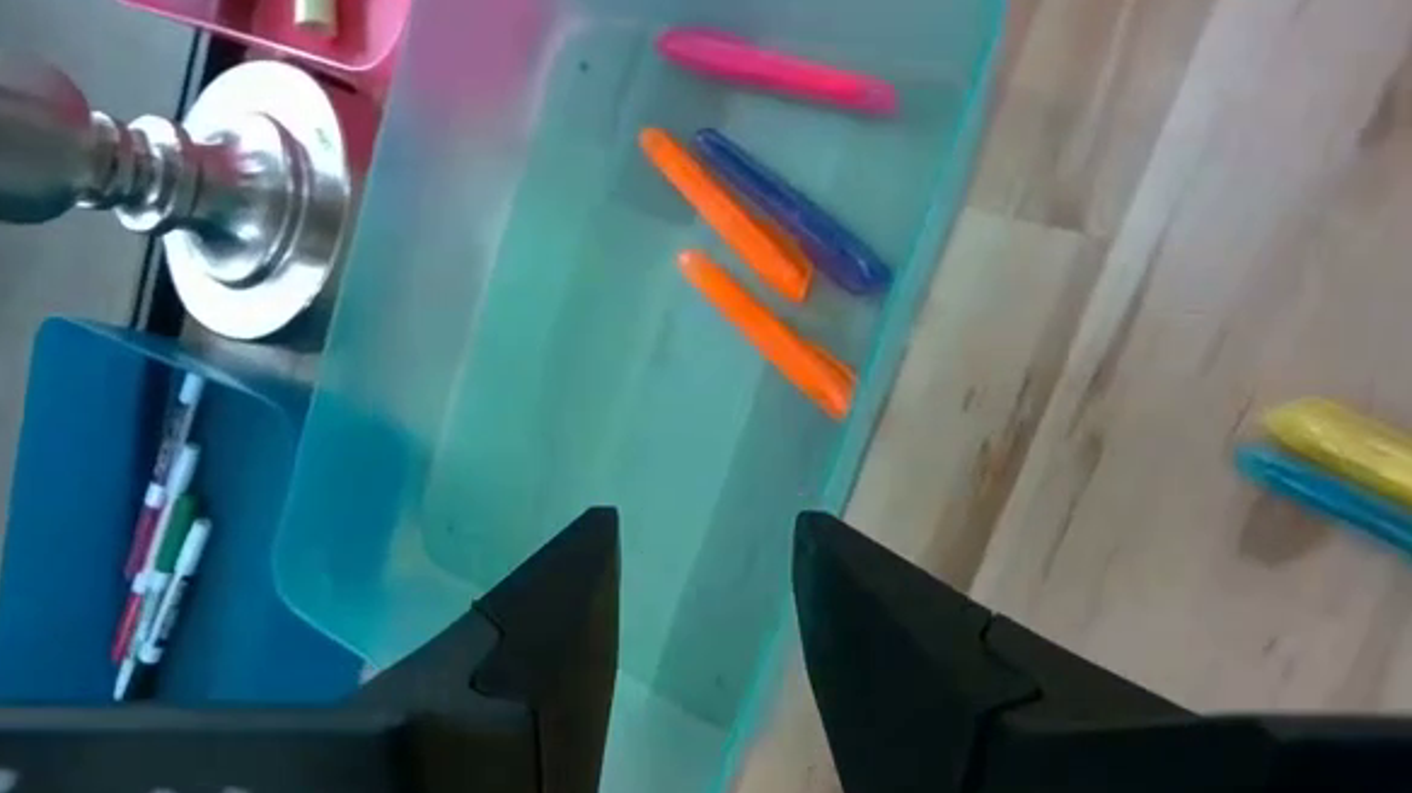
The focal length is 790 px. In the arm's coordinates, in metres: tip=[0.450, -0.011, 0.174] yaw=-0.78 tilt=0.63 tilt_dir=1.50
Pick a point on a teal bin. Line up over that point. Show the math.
Teal bin: pixel (593, 409)
Where the gripper would land: (895, 525)
Offset right in the picture ≈ -0.111 m
Offset up in the picture ≈ 0.044 m
Picture right, in the arm's axes = (cos(yaw), sin(yaw)) = (cos(-0.78), sin(-0.78)) = (0.711, -0.703)
Picture up, in the arm's axes = (-sin(yaw), cos(yaw)) = (0.703, 0.711)
Move = offset right × picture right + offset up × picture up = -0.111 × (0.711, -0.703) + 0.044 × (0.703, 0.711) = (-0.048, 0.109) m
New position = tip + move = (0.450, -0.011) + (-0.048, 0.109) = (0.402, 0.098) m
Length of the move = √((-0.048)² + 0.109²) = 0.119 m
Lined up before the move (within 0.02 m)? 0.119 ≥ 0.02, so no
